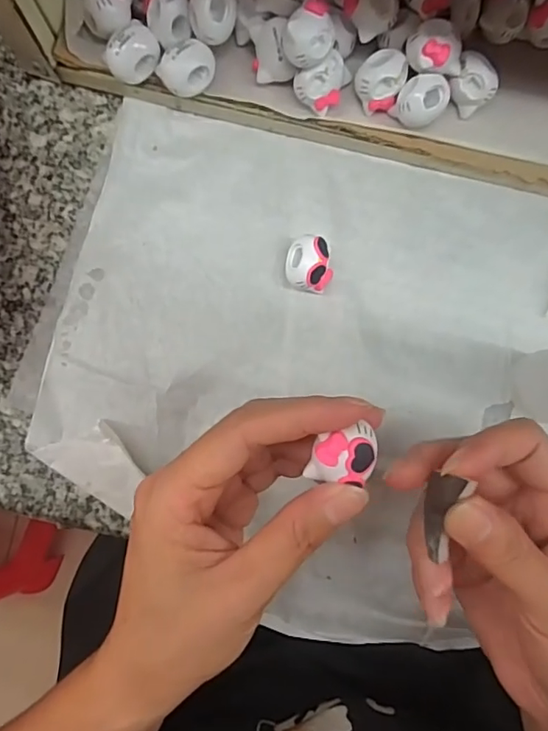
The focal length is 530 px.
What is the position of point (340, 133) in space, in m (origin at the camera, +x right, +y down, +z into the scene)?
(0.033, -0.114, 0.258)

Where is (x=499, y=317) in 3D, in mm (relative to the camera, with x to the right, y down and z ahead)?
(112, -23, 261)

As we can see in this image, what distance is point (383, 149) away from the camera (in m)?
0.261

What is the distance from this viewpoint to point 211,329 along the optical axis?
25.2cm

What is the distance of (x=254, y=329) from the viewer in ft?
0.839

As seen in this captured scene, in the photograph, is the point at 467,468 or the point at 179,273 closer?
the point at 467,468

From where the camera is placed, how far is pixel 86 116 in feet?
0.898

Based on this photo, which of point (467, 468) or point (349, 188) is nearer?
point (467, 468)

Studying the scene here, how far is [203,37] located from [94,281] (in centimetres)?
12.1

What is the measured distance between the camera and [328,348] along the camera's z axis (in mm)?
258

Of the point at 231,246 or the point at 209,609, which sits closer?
the point at 209,609

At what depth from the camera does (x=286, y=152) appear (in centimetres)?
27.0

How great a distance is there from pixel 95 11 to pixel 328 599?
0.950ft

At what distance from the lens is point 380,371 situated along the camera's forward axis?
0.841ft

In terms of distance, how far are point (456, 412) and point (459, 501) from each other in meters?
0.091

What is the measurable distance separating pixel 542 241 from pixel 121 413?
0.725 ft

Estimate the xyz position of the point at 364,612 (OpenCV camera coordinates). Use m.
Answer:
(0.044, 0.119, 0.253)

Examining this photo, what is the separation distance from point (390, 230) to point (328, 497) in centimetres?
15.0

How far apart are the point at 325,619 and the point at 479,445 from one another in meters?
0.123

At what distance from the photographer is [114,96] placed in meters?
0.274

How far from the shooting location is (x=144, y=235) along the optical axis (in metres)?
0.257
